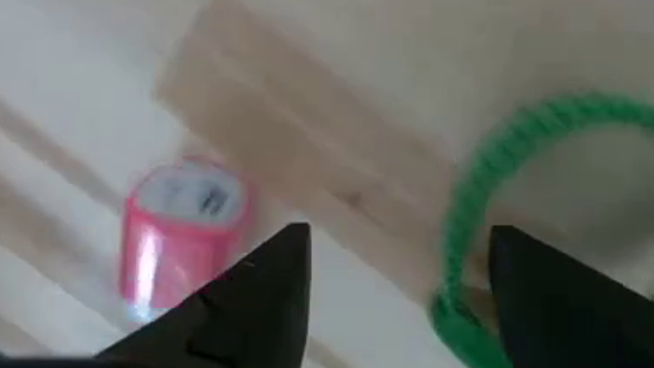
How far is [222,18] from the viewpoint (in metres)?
0.133

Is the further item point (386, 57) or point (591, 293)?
point (386, 57)

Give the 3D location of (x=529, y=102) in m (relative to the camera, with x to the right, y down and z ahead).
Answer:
(0.046, -0.018, 0.124)

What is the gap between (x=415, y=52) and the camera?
0.125 meters

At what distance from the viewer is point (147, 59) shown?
14.3cm

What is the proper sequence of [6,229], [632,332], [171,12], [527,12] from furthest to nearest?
[6,229] → [171,12] → [527,12] → [632,332]

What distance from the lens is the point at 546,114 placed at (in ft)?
0.402

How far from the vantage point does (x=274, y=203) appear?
0.510 feet

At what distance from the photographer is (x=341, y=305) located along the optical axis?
16.8 centimetres

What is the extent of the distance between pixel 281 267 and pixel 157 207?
5.9cm

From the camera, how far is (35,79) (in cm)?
15.5

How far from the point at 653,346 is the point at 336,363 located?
130mm

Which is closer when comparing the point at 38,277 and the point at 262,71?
the point at 262,71

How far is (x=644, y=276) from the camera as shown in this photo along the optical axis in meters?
0.138

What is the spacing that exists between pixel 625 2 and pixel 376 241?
0.273 ft

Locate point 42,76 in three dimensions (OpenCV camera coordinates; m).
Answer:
(-0.078, -0.030, 0.154)

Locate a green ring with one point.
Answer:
(592, 239)

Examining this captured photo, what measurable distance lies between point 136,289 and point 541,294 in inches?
3.92
